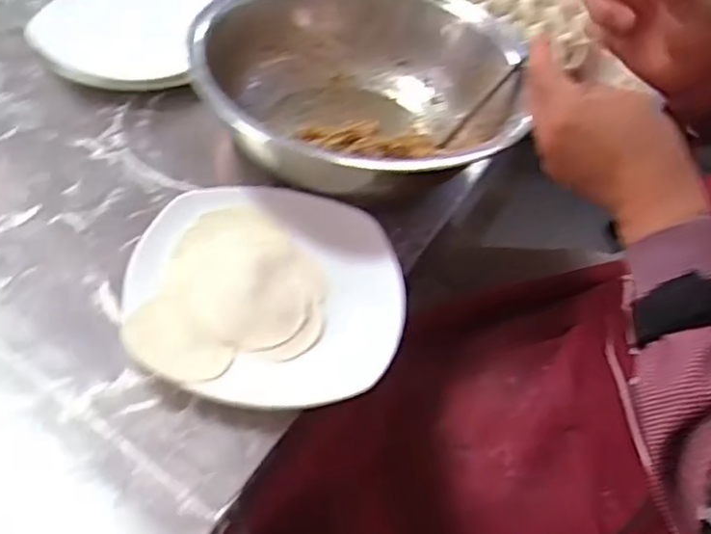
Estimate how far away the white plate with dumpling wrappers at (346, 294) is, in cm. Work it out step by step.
Edges: (120, 301), (405, 300)
Physical size ≈ 19.8 cm
Size in the image = √((405 − 120)² + (301 − 300)²) = 285 px
Focal length ≈ 660 px
Distance = focal length × physical size ÷ size in the image = 660 × 19.8 ÷ 285 = 45.9 cm
